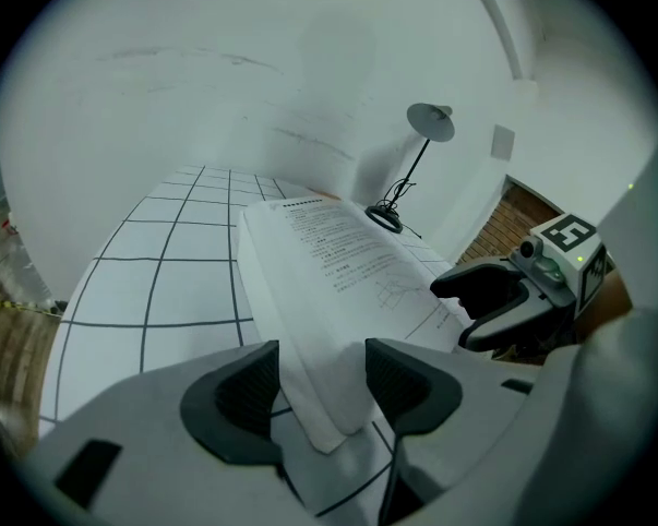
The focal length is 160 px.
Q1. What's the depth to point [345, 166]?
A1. around 51.6 cm

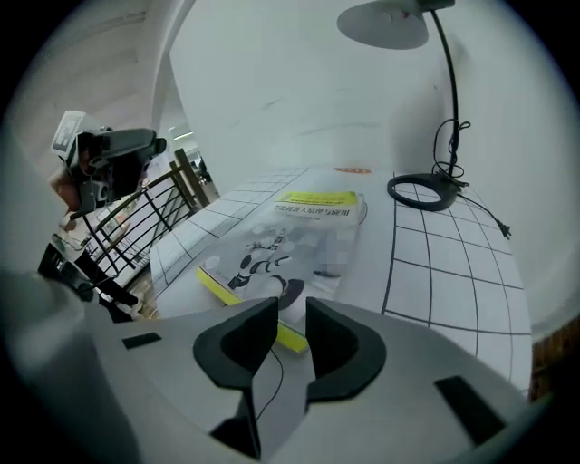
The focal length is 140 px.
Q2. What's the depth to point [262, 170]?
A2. around 71.5 cm

